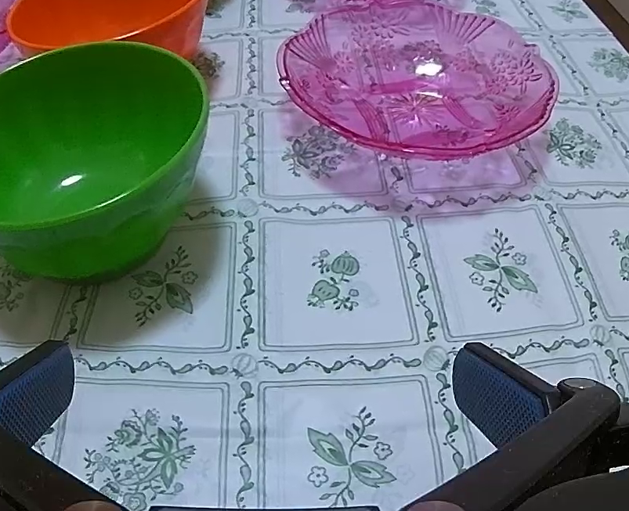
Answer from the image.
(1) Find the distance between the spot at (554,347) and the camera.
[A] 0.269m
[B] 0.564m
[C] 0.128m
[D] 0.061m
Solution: A
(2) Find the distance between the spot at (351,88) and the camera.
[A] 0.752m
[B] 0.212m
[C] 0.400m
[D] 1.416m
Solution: C
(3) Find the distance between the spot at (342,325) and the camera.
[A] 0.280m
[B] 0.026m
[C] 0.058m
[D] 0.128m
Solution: A
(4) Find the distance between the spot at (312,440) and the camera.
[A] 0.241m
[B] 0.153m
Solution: A
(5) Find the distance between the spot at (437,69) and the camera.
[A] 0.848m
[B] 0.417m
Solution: B
